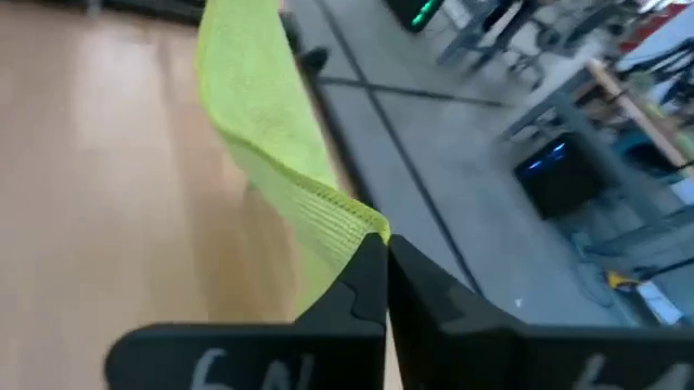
Q: How far does the camera sit from the spot at pixel (496, 211) in feet? A rough figure will do. Leave out the unit.
A: 8
Q: How far does the camera sit from the spot at pixel (585, 145) in feet? A rough figure will do. Leave out the unit.
A: 8
Q: How far does the camera sit from the spot at pixel (525, 163) in feet? A rough figure will do. Leave out the unit.
A: 9
